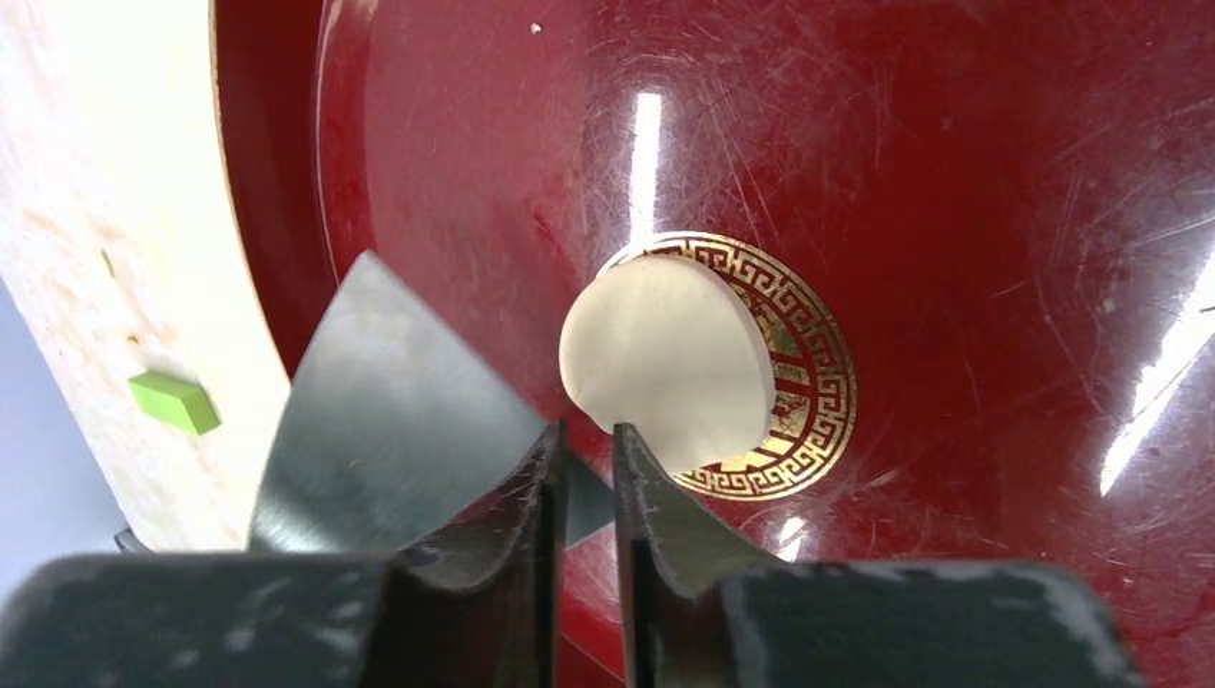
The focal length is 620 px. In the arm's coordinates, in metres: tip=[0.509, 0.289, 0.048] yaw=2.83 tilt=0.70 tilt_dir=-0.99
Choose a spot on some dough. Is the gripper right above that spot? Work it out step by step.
Dough: at (664, 351)
Going straight down, the gripper lands at: (632, 399)
Offset right in the picture ≈ 0.014 m
Offset up in the picture ≈ 0.021 m
Picture right, in the arm's axes = (cos(yaw), sin(yaw)) = (cos(2.83), sin(2.83)) = (-0.952, 0.307)
Picture up, in the arm's axes = (-sin(yaw), cos(yaw)) = (-0.307, -0.952)
Move = offset right * picture right + offset up * picture up = 0.014 * (-0.952, 0.307) + 0.021 * (-0.307, -0.952) = (-0.020, -0.016) m
New position = tip + move = (0.509, 0.289) + (-0.020, -0.016) = (0.489, 0.273) m
Length of the move = sqrt((-0.020)^2 + (-0.016)^2) = 0.026 m
Lined up (within 0.02 m)? 0.026 >= 0.02, so no
